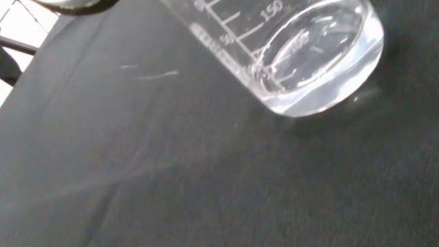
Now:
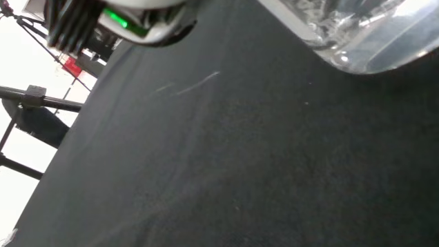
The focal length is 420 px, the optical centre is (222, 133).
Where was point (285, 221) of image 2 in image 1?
[211, 204]
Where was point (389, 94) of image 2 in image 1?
[282, 137]
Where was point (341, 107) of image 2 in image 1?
[255, 137]
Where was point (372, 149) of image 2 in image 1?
[266, 170]
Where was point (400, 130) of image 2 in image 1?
[282, 163]
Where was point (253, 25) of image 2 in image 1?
hidden
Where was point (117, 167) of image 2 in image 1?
[82, 131]
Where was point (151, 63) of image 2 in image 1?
[114, 34]
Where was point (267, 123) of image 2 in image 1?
[209, 132]
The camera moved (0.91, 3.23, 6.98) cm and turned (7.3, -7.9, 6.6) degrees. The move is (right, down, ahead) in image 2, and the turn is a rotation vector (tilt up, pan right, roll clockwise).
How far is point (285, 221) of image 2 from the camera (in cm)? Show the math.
In image 1: (211, 204)
Lens distortion: small
Corrected for the turn = (211, 204) rotated by (-7.3, 7.9, -6.6) degrees = (281, 259)
Parallax in y = 259 − 221 = 38 px
Pixels from centre = 259 − 133 = 126 px
Depth = (focal length × move down − pixels from centre × move ahead) ÷ parallax = (420 × 3.23 − 126 × 6.98) ÷ 38 = (1356.6 − 879.48) ÷ 38 = 477.12 ÷ 38 = 12.6 cm
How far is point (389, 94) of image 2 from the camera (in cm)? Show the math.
In image 1: (282, 137)
Lens distortion: small
Corrected for the turn = (282, 137) rotated by (-7.3, 7.9, -6.6) degrees = (347, 181)
Parallax in y = 181 − 94 = 87 px
Pixels from centre = 181 − 133 = 48 px
Depth = (focal length × move down − pixels from centre × move ahead) ÷ parallax = (420 × 3.23 − 48 × 6.98) ÷ 87 = (1356.6 − 335.04) ÷ 87 = 1021.56 ÷ 87 = 11.7 cm
